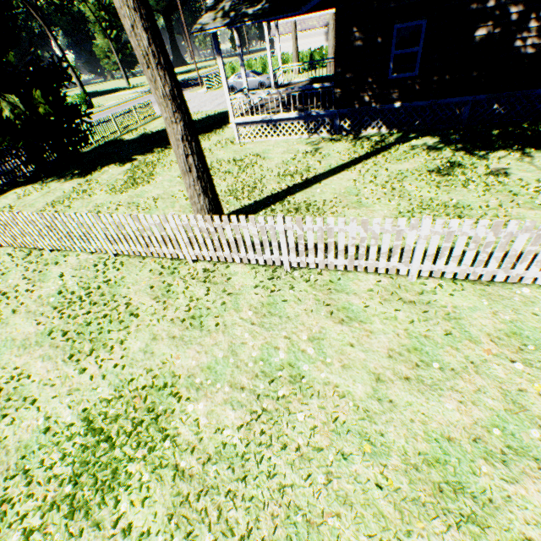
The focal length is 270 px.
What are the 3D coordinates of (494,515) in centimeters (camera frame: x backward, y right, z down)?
(-278, 231, 251)

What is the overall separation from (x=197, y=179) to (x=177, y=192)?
412 centimetres

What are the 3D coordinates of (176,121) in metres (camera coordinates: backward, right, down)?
(-5.91, -2.06, -3.26)

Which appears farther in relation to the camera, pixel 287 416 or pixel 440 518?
pixel 287 416

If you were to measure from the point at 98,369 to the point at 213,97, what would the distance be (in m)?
29.4

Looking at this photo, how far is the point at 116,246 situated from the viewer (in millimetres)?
7156

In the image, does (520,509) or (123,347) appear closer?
(520,509)

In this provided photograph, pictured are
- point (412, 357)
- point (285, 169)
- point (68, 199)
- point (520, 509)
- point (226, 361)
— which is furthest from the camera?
point (68, 199)

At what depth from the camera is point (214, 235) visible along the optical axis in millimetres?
5910

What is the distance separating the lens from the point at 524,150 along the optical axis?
28.3 ft

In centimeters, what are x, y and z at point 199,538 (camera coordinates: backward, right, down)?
(-298, -78, 295)

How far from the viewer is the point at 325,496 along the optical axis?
3086mm

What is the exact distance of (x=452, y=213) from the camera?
6.73 metres

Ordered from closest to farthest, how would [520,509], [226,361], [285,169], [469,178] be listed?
1. [520,509]
2. [226,361]
3. [469,178]
4. [285,169]

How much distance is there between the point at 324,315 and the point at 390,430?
2.02m

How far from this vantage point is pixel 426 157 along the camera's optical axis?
935 centimetres

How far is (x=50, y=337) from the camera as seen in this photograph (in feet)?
18.4

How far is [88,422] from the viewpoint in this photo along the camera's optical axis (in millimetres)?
4070

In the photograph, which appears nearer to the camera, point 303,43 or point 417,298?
point 417,298

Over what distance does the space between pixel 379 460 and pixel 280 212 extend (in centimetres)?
628

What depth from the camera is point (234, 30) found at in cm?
1294

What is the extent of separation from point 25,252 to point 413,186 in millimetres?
12102

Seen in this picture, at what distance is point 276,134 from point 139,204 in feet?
26.4
